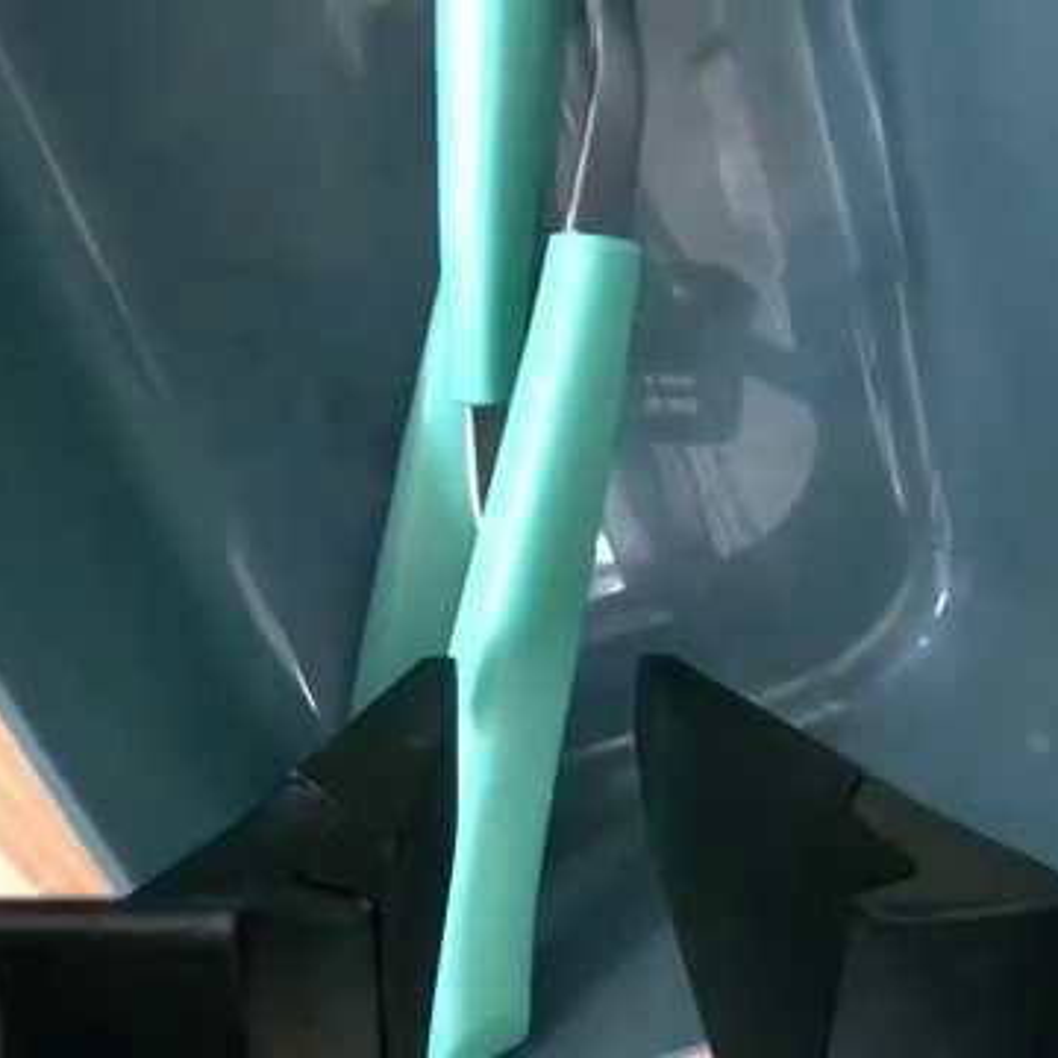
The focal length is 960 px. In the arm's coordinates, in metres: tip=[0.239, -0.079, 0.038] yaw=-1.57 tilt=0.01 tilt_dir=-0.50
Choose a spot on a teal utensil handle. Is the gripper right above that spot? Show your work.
Teal utensil handle: at (530, 571)
Spot straight below the gripper: (554, 694)
Gap right in the image ≈ -0.003 m
Gap up in the image ≈ 0.015 m
Image right, in the arm's axes = (cos(yaw), sin(yaw)) = (cos(-1.57), sin(-1.57)) = (0.001, -1.000)
Image up, in the arm's axes = (-sin(yaw), cos(yaw)) = (1.000, 0.001)
Move = gap right × image right + gap up × image up = -0.003 × (0.001, -1.000) + 0.015 × (1.000, 0.001) = (0.015, 0.003) m
New position = tip + move = (0.239, -0.079) + (0.015, 0.003) = (0.254, -0.076) m
Distance to move = √(0.015² + 0.003²) = 0.015 m
Lined up (within 0.02 m)? 0.015 < 0.02, so yes
